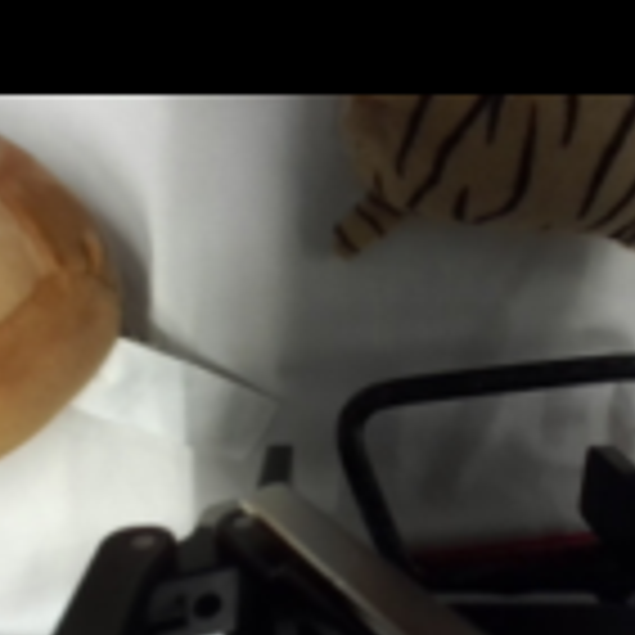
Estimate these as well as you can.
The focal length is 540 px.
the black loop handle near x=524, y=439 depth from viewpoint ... 0.185 m
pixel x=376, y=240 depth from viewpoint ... 0.174 m
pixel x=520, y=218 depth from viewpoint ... 0.141 m
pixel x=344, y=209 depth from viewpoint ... 0.178 m
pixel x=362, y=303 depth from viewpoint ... 0.181 m
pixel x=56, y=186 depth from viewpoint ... 0.138 m
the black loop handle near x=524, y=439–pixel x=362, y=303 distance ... 0.074 m
